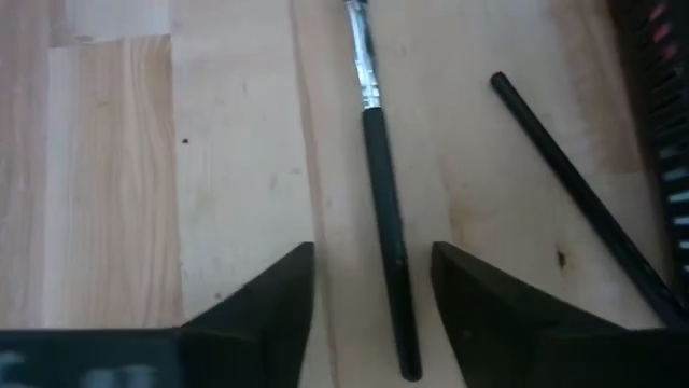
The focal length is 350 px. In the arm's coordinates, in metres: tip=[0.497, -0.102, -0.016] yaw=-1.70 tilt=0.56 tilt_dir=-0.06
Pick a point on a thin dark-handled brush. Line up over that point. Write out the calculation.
Thin dark-handled brush: at (383, 216)
Spot straight below the gripper: (379, 258)
Offset right in the picture ≈ 0.001 m
Offset up in the picture ≈ 0.011 m
Picture right, in the arm's axes = (cos(yaw), sin(yaw)) = (cos(-1.70), sin(-1.70)) = (-0.129, -0.992)
Picture up, in the arm's axes = (-sin(yaw), cos(yaw)) = (0.992, -0.129)
Move = offset right × picture right + offset up × picture up = 0.001 × (-0.129, -0.992) + 0.011 × (0.992, -0.129) = (0.011, -0.002) m
New position = tip + move = (0.497, -0.102) + (0.011, -0.002) = (0.508, -0.104) m
Distance to move = √(0.011² + (-0.002)²) = 0.011 m
Lined up before the move (within 0.02 m)? 0.011 < 0.02, so yes
